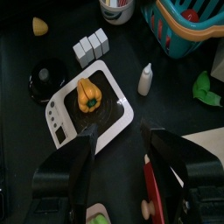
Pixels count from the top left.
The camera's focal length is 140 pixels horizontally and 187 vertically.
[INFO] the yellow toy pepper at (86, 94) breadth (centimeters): 5
